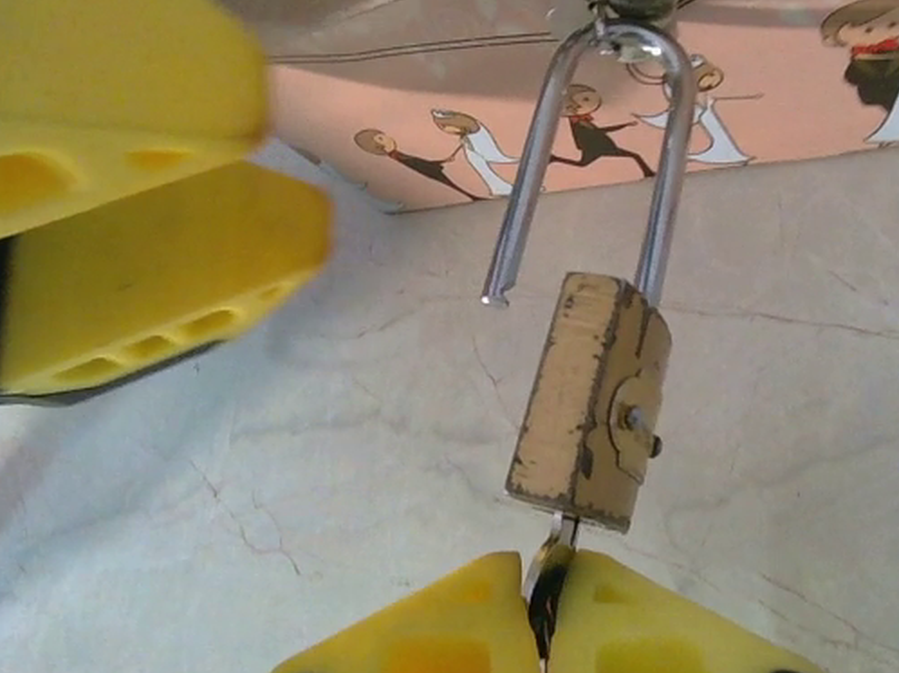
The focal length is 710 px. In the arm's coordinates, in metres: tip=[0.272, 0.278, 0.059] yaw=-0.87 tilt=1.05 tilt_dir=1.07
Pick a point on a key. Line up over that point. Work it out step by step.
Key: pixel (553, 551)
Going straight down, the gripper lands at: (683, 626)
Error right in the picture ≈ 0.005 m (measured parallel to the ground, though from here the point appears left of the landing spot)
Error up in the picture ≈ 0.005 m
Picture right, in the arm's axes = (cos(yaw), sin(yaw)) = (cos(-0.87), sin(-0.87)) = (0.645, -0.764)
Picture up, in the arm's axes = (-sin(yaw), cos(yaw)) = (0.764, 0.645)
Move = error right × picture right + error up × picture up = 0.005 × (0.645, -0.764) + 0.005 × (0.764, 0.645) = (0.007, -0.001) m
Target = tip + move = (0.272, 0.278) + (0.007, -0.001) = (0.279, 0.277) m
Length of the move = √(0.007² + (-0.001)²) = 0.007 m
Already lined up (within 0.02 m)? 0.007 < 0.02, so yes
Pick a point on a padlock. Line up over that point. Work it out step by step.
Padlock: pixel (593, 403)
Going straight down, the gripper lands at: (683, 626)
Error right in the picture ≈ 0.016 m (measured parallel to the ground, though from here the point appears left of the landing spot)
Error up in the picture ≈ 0.019 m
Picture right, in the arm's axes = (cos(yaw), sin(yaw)) = (cos(-0.87), sin(-0.87)) = (0.645, -0.764)
Picture up, in the arm's axes = (-sin(yaw), cos(yaw)) = (0.764, 0.645)
Move = error right × picture right + error up × picture up = 0.016 × (0.645, -0.764) + 0.019 × (0.764, 0.645) = (0.025, 0.000) m
Target = tip + move = (0.272, 0.278) + (0.025, 0.000) = (0.297, 0.278) m
Length of the move = √(0.025² + 0.000²) = 0.025 m
Already lined up (within 0.02 m)? 0.025 ≥ 0.02, so no
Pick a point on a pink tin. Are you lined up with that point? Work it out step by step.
Pink tin: pixel (829, 96)
Going straight down, the gripper lands at: (683, 626)
Error right in the picture ≈ 0.047 m
Error up in the picture ≈ 0.087 m
Picture right, in the arm's axes = (cos(yaw), sin(yaw)) = (cos(-0.87), sin(-0.87)) = (0.645, -0.764)
Picture up, in the arm's axes = (-sin(yaw), cos(yaw)) = (0.764, 0.645)
Move = error right × picture right + error up × picture up = 0.047 × (0.645, -0.764) + 0.087 × (0.764, 0.645) = (0.097, 0.020) m
Target = tip + move = (0.272, 0.278) + (0.097, 0.020) = (0.369, 0.298) m
Length of the move = √(0.097² + 0.020²) = 0.099 m
Lined up (within 0.02 m)? 0.099 ≥ 0.02, so no
